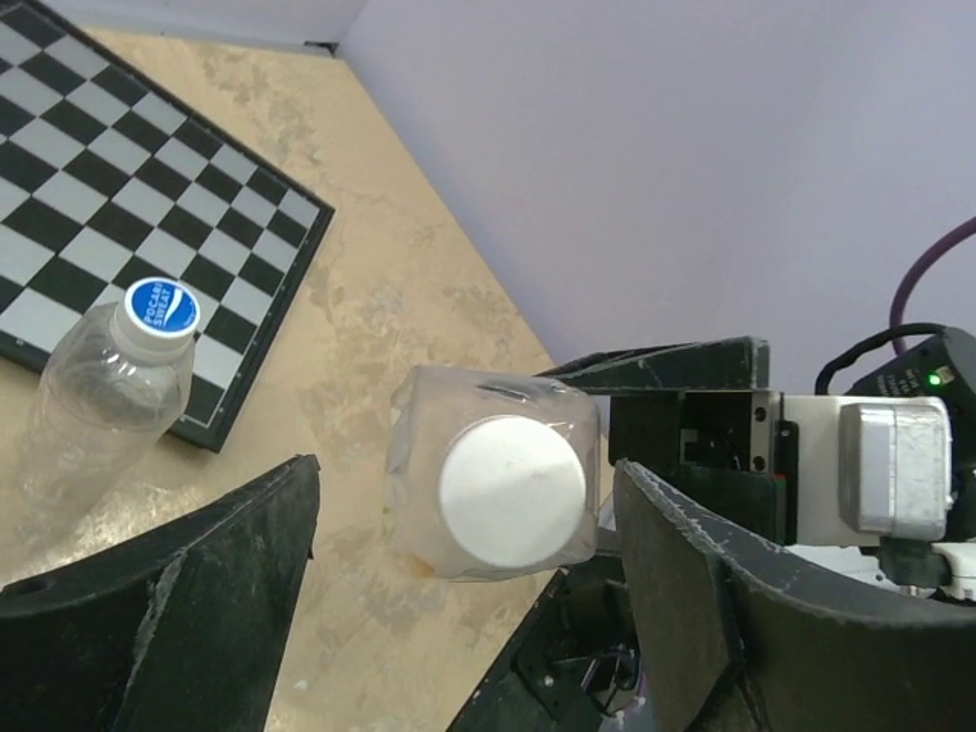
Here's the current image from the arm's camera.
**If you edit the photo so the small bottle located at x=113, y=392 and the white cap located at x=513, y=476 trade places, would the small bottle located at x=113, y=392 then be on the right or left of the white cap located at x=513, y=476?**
right

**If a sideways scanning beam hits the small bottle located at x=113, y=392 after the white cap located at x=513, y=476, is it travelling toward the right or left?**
left

